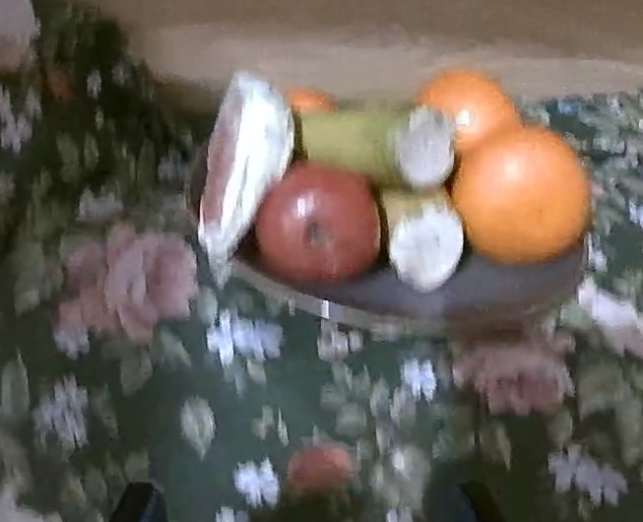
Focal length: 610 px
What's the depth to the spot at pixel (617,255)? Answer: 12.3 inches
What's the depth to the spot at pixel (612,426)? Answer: 8.4 inches
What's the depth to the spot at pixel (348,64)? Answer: 16.2 inches
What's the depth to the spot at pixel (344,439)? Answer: 7.9 inches
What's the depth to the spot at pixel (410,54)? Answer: 16.8 inches
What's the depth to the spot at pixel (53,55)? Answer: 10.7 inches
